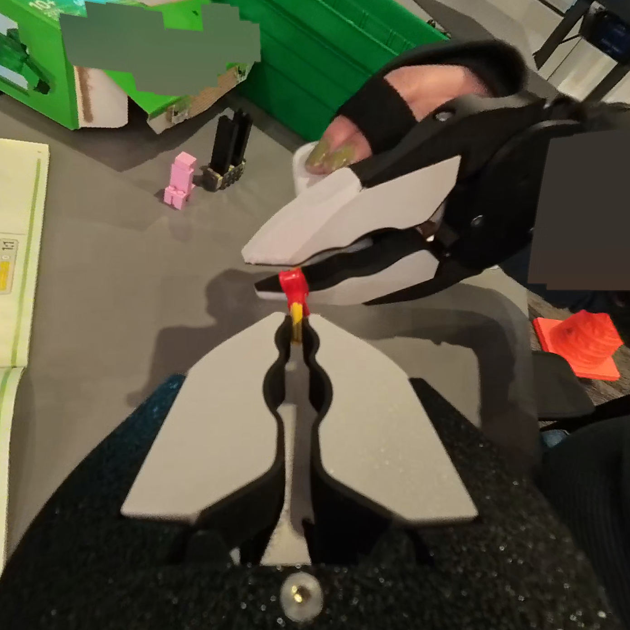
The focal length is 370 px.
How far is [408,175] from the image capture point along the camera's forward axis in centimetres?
14.6

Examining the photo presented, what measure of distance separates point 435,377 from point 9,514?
0.307 m

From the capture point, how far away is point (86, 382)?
20.7 cm

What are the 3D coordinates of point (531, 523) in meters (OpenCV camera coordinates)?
(0.037, 0.036, 0.062)

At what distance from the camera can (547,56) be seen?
229.8cm

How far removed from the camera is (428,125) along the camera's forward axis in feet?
0.463

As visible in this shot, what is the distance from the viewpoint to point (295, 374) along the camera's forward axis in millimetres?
270

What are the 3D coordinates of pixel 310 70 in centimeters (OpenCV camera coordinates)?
(-0.6, -26.9, 43.1)

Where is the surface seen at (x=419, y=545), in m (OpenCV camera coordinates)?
(0.017, 0.039, 0.059)

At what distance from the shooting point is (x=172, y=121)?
12.95 inches

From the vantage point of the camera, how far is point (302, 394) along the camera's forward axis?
0.262m

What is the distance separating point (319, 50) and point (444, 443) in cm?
45.6

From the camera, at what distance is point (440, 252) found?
0.622ft

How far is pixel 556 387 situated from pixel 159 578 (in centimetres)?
55.4

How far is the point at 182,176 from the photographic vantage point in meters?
0.309
